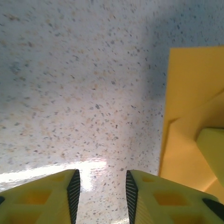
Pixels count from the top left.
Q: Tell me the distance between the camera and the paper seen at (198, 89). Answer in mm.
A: 129 millimetres
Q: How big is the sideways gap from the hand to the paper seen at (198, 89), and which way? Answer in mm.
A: 69 millimetres right
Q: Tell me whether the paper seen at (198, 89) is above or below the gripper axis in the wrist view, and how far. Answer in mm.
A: 28 millimetres up
